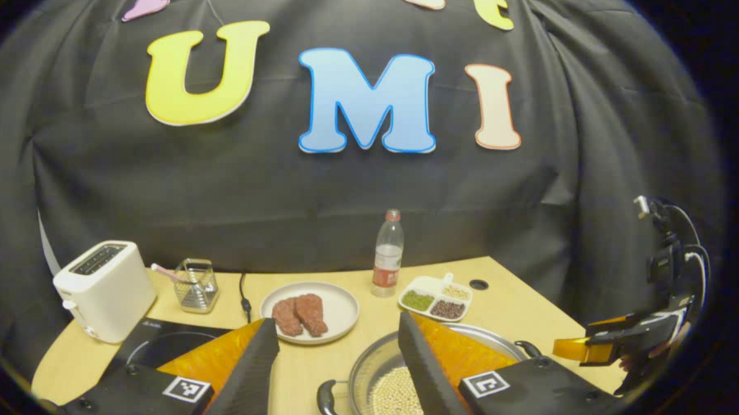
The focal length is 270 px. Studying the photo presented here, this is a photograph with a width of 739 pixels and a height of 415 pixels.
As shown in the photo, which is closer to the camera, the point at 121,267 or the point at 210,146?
the point at 121,267

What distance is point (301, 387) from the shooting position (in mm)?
317

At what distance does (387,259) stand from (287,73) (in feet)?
1.761

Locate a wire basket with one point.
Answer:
[196,286]

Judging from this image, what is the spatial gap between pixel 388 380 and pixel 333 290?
0.297 metres

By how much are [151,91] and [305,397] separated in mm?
811

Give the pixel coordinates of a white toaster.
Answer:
(105, 290)

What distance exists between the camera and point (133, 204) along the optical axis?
1.631 feet

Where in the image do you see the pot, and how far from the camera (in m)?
[372, 373], 0.319 m

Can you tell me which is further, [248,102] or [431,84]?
[431,84]

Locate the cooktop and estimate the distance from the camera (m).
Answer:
[159,345], 0.278 m

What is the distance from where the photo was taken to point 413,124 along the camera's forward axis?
2.015 ft

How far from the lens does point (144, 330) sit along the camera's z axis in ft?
0.991

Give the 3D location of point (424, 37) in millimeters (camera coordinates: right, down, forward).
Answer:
(178, -535, 577)

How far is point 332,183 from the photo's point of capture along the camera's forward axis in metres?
0.624

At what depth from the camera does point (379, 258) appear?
57.8 cm

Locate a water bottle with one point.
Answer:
[387, 254]

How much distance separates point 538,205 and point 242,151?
3.151 feet

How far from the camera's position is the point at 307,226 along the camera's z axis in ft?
2.137

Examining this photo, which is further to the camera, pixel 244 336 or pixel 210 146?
pixel 210 146

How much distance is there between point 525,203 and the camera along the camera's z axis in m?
0.785

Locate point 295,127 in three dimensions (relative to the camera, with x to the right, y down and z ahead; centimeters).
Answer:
(-16.5, -20.9, 55.4)
